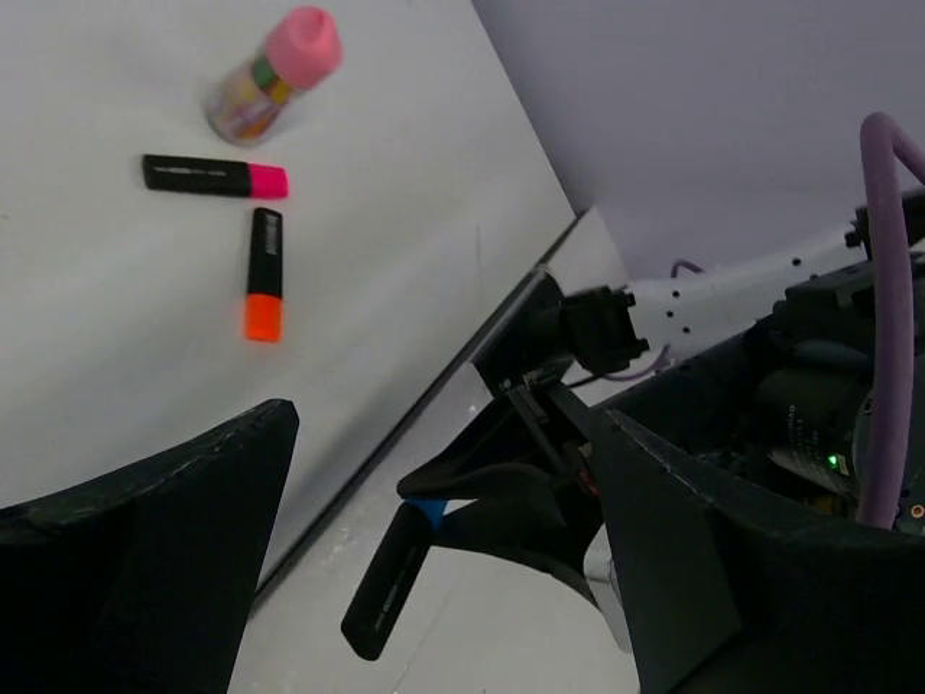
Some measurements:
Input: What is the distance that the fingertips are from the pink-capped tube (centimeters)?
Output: 30.6 cm
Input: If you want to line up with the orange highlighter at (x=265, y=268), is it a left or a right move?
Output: Left
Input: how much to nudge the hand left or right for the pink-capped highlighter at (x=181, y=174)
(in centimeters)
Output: Left 19.4 cm
